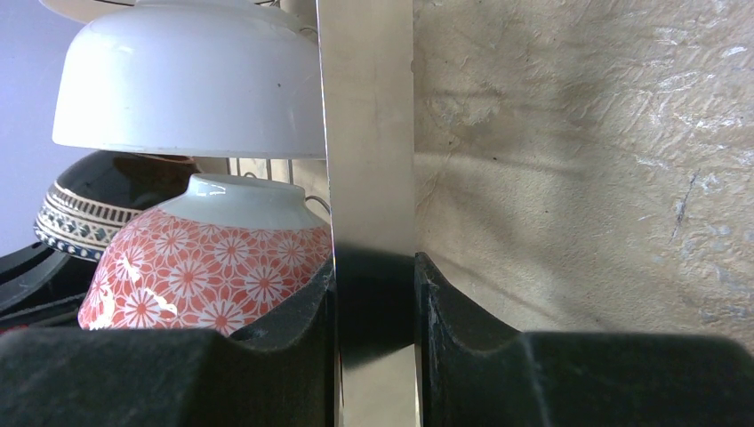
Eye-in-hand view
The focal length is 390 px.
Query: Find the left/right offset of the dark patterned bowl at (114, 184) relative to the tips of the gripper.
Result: 16.0 centimeters to the left
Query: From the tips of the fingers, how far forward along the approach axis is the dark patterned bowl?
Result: Around 7.8 centimeters
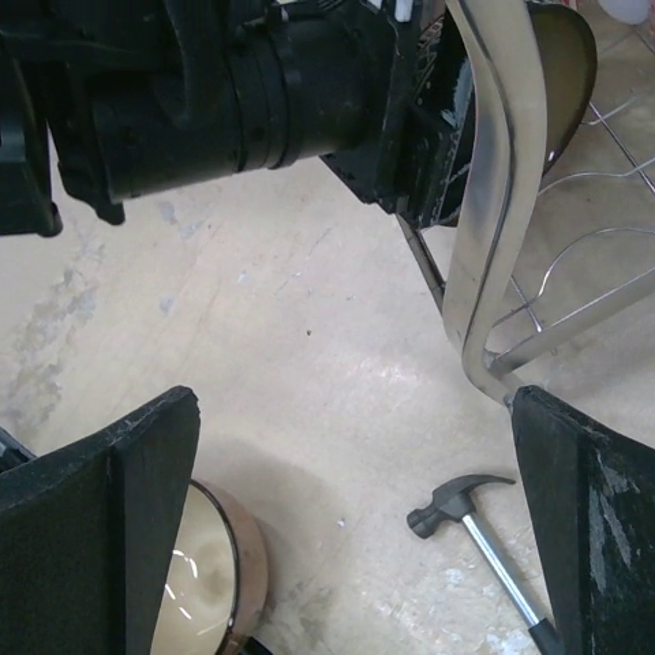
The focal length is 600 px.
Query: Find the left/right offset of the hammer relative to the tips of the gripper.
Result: 5.4 centimeters to the right
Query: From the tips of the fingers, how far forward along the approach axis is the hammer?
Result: Around 5.3 centimeters
